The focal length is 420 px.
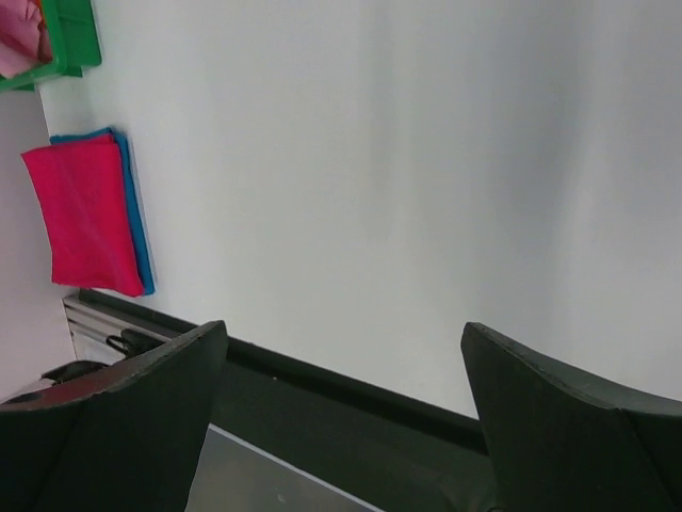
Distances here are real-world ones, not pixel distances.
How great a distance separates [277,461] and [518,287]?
0.39m

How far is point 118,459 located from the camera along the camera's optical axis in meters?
0.08

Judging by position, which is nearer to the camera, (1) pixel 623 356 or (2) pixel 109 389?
(2) pixel 109 389

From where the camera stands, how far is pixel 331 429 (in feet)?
1.59

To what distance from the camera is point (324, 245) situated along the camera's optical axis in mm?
442

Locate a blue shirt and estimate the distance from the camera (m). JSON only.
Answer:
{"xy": [133, 208], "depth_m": 0.570}

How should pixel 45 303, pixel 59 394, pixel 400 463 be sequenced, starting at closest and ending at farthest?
pixel 59 394
pixel 400 463
pixel 45 303

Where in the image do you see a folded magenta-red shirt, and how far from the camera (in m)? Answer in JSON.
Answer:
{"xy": [84, 219], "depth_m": 0.589}

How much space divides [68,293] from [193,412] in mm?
822

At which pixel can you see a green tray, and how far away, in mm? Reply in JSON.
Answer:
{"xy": [74, 36], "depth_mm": 515}

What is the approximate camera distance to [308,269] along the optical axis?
0.46m

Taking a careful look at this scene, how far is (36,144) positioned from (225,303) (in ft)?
1.55

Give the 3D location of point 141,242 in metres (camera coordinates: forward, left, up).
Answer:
(0.586, 0.288, 0.019)

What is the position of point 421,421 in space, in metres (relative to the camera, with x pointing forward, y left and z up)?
(0.421, -0.077, -0.167)

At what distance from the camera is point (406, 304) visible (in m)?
0.41

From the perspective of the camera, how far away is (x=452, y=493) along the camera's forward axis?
42.3cm

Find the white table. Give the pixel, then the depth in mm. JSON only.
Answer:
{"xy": [405, 160], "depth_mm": 371}

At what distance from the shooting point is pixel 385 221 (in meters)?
0.40

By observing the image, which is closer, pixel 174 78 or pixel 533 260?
pixel 533 260

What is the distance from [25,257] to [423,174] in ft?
2.34

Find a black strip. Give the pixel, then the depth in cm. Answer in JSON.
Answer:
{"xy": [352, 389], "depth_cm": 45.9}

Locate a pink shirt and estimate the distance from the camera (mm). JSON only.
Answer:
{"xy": [19, 44], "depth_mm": 553}

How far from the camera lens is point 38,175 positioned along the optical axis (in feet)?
2.04
